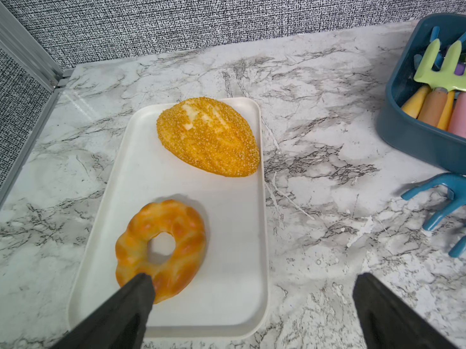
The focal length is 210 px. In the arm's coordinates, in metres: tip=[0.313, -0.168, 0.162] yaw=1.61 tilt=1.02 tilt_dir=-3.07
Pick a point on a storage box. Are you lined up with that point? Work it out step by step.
Storage box: pixel (426, 147)
Spot straight below the gripper: (257, 293)
Offset right in the image ≈ 0.210 m
Offset up in the image ≈ 0.142 m
Image right, in the arm's axes = (cos(yaw), sin(yaw)) = (cos(1.61), sin(1.61)) = (-0.039, 0.999)
Image up, in the arm's axes = (-sin(yaw), cos(yaw)) = (-0.999, -0.039)
Move = offset right × image right + offset up × image up = 0.210 × (-0.039, 0.999) + 0.142 × (-0.999, -0.039) = (-0.150, 0.204) m
New position = tip + move = (0.313, -0.168) + (-0.150, 0.204) = (0.163, 0.036) m
Length of the move = √((-0.150)² + 0.204²) = 0.253 m
Lined up (within 0.02 m)? 0.253 ≥ 0.02, so no
